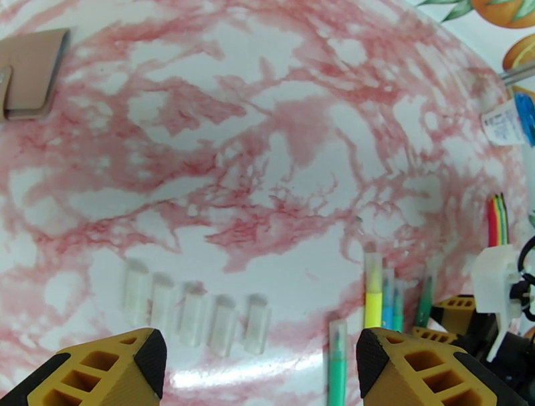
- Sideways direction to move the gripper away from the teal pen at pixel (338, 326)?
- left
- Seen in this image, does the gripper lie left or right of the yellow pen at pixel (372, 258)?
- left
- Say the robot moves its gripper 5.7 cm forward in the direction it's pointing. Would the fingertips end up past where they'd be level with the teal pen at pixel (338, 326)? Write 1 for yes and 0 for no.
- 0
